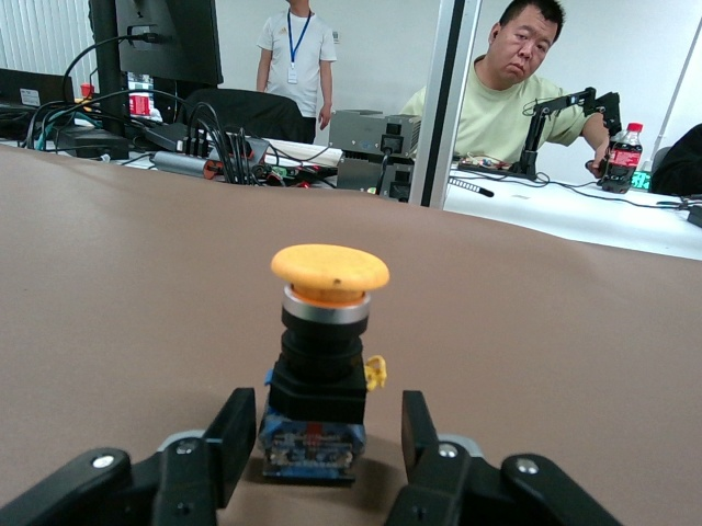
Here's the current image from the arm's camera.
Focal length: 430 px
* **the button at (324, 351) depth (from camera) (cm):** 13
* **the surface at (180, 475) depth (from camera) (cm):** 10
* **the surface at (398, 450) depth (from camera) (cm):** 16
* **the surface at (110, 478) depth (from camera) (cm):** 10
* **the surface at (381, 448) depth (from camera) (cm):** 16
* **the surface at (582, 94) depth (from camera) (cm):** 111
